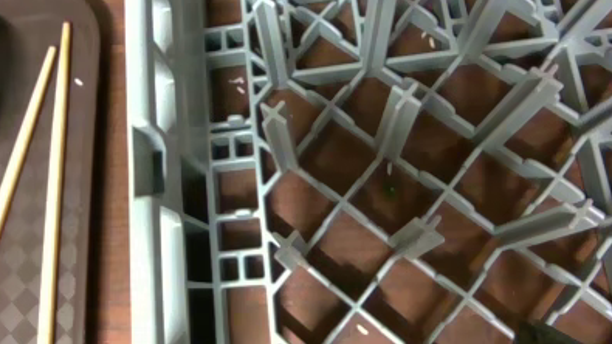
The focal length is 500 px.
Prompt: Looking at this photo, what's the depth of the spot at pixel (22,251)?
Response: 284 mm

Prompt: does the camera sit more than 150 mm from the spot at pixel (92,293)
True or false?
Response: True

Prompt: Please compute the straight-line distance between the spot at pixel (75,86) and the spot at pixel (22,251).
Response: 108 mm

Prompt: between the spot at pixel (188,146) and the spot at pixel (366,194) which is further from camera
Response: The spot at pixel (366,194)

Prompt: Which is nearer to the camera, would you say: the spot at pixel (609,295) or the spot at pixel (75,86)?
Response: The spot at pixel (609,295)

